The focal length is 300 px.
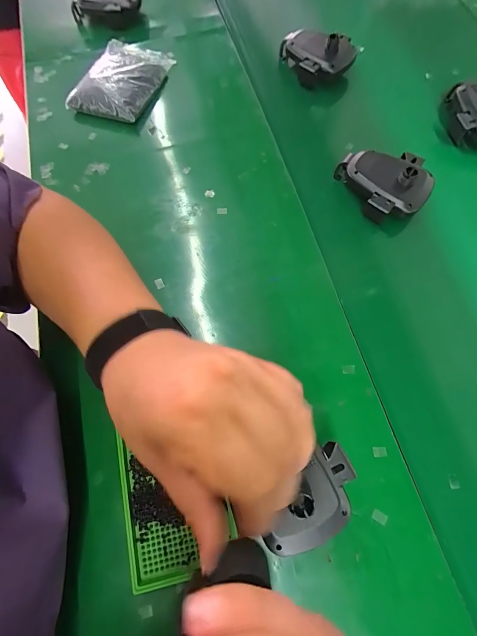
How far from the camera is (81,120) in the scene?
445 mm

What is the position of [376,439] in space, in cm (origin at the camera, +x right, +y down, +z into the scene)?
(13.7, 12.0, 29.3)

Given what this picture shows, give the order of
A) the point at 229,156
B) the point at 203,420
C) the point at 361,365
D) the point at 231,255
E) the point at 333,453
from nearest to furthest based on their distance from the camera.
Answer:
the point at 203,420 → the point at 333,453 → the point at 361,365 → the point at 231,255 → the point at 229,156

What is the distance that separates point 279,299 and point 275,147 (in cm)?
22.6

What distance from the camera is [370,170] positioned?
38.0 centimetres

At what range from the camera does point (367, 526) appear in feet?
0.88

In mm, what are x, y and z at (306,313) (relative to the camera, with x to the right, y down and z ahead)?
(76, -5, 335)

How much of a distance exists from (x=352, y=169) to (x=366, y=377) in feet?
0.85

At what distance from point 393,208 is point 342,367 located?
0.674ft

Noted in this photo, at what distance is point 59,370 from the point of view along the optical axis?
26.9 centimetres

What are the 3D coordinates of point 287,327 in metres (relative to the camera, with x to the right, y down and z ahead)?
(0.055, 0.011, 0.333)

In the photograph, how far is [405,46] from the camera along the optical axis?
2.178 feet

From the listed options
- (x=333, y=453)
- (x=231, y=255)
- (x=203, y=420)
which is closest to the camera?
(x=203, y=420)

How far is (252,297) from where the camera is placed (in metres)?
0.35

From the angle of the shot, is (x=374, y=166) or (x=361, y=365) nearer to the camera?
(x=361, y=365)

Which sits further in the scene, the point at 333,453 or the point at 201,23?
the point at 201,23

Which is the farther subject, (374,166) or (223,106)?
(223,106)

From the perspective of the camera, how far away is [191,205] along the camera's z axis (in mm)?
386

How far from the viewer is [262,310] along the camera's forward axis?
0.34 m

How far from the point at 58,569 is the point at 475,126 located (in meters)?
0.65

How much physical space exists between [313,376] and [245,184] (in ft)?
0.86

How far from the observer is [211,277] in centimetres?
35.5
